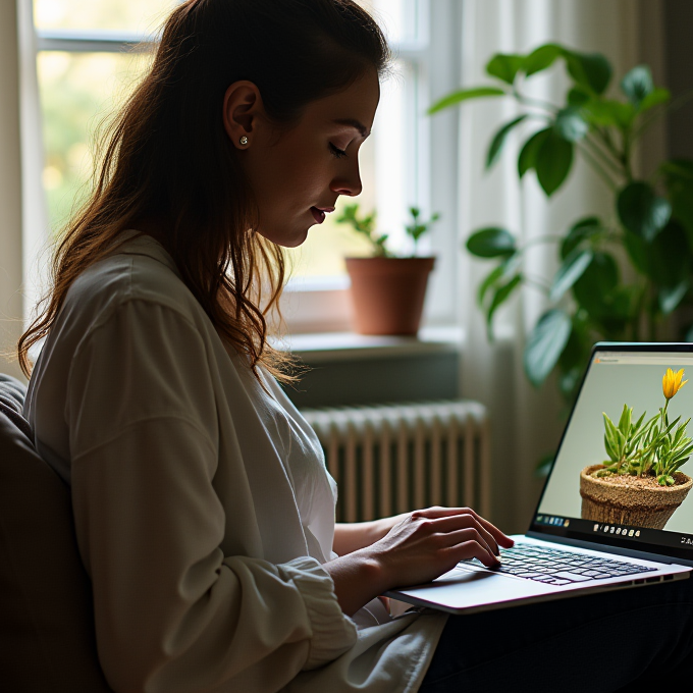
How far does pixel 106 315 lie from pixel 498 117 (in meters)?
1.52

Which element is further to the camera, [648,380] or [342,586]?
[648,380]

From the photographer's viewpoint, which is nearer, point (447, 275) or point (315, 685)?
point (315, 685)

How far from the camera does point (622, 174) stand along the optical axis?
2.18 meters

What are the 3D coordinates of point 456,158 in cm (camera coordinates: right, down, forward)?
(24, -41, 255)

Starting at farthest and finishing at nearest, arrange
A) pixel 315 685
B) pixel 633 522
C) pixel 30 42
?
pixel 30 42, pixel 633 522, pixel 315 685

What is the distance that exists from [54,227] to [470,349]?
834 millimetres

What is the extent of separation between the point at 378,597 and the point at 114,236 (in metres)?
0.47

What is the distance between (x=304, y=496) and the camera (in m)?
1.20

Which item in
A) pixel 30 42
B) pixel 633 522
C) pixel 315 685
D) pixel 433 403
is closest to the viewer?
pixel 315 685

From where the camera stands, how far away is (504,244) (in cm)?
217

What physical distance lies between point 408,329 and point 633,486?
3.69 ft

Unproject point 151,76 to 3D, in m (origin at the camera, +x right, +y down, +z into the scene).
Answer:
(-0.20, -0.27, 1.19)

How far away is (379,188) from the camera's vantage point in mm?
2576

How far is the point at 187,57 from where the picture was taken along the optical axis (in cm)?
116

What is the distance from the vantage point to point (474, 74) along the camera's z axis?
2348mm

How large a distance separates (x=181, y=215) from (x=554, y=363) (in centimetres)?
107

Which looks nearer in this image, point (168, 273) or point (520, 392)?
point (168, 273)

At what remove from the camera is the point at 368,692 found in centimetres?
101

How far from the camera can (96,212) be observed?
3.90 ft

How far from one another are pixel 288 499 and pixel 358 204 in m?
1.35

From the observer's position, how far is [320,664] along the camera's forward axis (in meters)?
1.03

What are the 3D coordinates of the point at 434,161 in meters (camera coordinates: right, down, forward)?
(0.19, -0.40, 2.54)
